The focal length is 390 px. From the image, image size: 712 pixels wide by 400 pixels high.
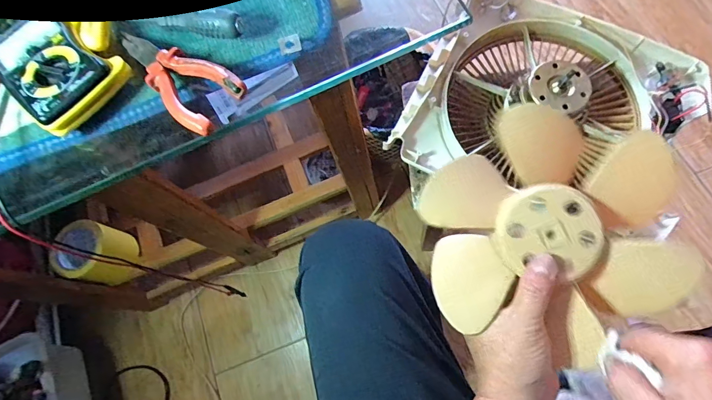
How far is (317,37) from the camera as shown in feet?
1.09

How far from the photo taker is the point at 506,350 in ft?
1.07

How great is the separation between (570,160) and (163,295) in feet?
2.93

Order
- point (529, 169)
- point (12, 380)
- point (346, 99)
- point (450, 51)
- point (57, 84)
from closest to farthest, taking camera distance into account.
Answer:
point (57, 84) < point (529, 169) < point (346, 99) < point (450, 51) < point (12, 380)

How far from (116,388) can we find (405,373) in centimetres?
88.6

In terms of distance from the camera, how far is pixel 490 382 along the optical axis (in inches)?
12.97

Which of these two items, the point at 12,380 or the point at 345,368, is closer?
the point at 345,368

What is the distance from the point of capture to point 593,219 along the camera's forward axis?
33.9 cm

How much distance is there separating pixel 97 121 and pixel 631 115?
2.170 feet

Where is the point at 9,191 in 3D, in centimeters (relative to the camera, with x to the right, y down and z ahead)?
(-26.7, -0.6, 29.9)

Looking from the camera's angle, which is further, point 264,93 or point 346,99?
point 264,93

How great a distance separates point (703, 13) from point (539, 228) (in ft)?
3.85

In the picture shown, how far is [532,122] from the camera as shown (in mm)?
361

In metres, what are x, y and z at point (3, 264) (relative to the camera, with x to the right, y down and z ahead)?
(-0.507, 0.093, 0.558)

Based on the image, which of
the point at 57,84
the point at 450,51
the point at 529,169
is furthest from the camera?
the point at 450,51

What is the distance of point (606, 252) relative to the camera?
1.117 ft

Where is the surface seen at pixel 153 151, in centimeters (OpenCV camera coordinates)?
(-15.8, -3.8, 30.3)

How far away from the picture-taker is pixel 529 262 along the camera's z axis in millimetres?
344

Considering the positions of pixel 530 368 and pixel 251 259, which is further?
pixel 251 259

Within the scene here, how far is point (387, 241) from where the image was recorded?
428mm

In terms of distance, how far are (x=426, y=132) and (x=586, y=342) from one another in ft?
1.08

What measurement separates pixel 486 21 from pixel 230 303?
80.2 cm

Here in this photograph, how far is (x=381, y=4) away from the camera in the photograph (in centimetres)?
117.1
